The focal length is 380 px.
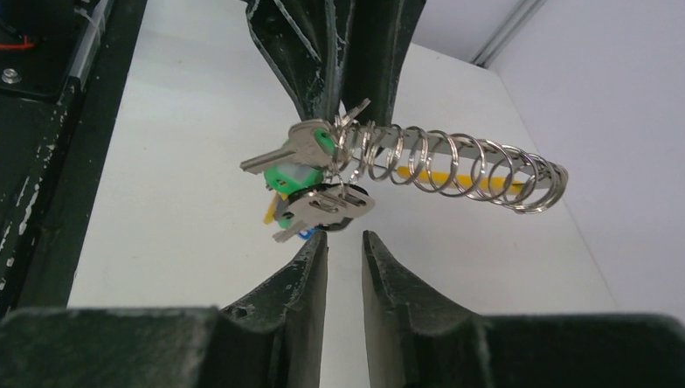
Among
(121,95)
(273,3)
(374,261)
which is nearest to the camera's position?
(374,261)

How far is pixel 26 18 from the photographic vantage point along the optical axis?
0.365 meters

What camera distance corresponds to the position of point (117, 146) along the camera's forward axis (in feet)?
1.221

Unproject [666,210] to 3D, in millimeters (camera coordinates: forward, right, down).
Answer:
(521, 461, 23)

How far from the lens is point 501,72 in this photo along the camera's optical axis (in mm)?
825

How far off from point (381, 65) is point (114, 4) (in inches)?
18.75

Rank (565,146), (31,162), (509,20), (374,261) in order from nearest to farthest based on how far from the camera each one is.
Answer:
(374,261) → (31,162) → (565,146) → (509,20)

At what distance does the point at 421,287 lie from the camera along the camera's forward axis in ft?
0.297

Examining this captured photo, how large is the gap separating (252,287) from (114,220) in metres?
0.135

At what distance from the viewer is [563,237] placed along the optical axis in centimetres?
60.4

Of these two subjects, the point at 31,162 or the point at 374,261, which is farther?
the point at 31,162

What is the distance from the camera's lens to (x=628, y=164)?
0.570 meters

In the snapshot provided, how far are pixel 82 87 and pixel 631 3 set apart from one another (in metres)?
0.790

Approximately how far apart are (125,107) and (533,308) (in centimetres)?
54.9

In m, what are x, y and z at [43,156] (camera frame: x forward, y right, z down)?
(0.336, -0.266, -0.033)

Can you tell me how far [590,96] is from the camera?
637mm

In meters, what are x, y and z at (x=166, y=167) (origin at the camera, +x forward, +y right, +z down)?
(0.382, -0.178, -0.027)

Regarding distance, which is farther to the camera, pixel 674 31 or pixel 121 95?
pixel 674 31

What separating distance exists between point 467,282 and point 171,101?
414mm

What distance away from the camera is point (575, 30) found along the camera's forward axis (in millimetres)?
675

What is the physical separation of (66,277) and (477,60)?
2.856 ft

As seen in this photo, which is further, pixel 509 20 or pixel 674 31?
pixel 509 20

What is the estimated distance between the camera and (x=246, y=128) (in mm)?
454
